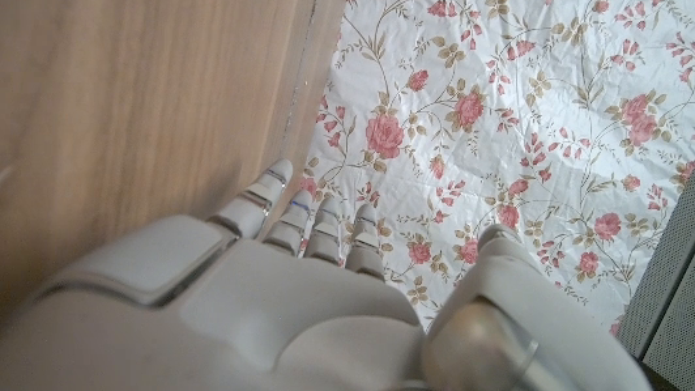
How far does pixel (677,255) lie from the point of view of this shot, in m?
1.206 meters
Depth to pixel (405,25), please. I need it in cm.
55.7 centimeters
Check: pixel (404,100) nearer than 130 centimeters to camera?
yep
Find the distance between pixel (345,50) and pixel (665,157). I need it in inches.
28.4 inches
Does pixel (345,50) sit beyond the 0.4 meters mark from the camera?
yep
